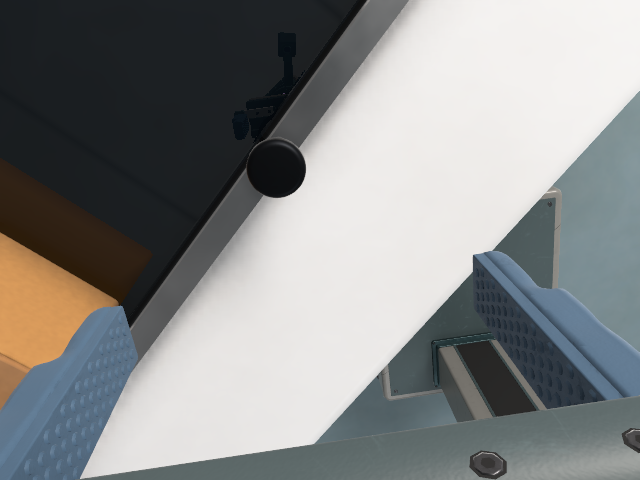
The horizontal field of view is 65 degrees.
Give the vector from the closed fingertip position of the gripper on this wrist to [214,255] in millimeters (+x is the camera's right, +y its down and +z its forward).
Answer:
(-74, -10, 215)

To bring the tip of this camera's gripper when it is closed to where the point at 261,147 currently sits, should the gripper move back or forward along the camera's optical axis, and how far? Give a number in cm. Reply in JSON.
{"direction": "forward", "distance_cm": 13.2}

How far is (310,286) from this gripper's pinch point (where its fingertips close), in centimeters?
25.8

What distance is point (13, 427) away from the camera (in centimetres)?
10.6

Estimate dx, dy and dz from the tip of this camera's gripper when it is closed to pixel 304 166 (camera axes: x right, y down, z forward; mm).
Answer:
(-4, -65, 138)

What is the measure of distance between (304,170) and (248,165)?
0.110ft

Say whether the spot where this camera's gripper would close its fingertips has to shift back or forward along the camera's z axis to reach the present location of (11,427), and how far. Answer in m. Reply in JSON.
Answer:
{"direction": "back", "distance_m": 0.056}

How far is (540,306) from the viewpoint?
0.405 feet

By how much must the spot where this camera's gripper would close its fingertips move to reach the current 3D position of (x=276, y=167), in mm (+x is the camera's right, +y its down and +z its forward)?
(-20, -65, 136)

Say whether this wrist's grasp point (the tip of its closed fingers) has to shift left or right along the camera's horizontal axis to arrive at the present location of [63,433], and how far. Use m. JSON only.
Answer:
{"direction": "left", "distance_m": 0.052}

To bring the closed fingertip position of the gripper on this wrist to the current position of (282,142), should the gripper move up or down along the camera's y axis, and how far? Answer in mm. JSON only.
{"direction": "up", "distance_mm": 79}

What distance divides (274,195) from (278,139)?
0.110 ft

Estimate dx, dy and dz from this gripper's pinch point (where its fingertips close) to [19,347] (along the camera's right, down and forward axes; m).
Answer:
(-0.173, 0.043, 0.137)

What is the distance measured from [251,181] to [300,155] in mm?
33

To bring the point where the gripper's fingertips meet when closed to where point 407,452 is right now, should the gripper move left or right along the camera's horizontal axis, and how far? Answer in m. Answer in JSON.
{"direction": "right", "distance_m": 0.018}

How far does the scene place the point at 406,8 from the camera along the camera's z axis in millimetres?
349

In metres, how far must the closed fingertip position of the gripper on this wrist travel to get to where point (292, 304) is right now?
0.265

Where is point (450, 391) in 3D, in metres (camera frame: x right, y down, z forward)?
(0.289, 0.336, 1.114)

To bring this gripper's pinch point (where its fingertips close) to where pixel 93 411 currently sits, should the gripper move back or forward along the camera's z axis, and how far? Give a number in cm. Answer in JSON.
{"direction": "back", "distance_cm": 3.3}

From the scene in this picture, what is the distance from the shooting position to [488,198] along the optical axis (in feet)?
1.317
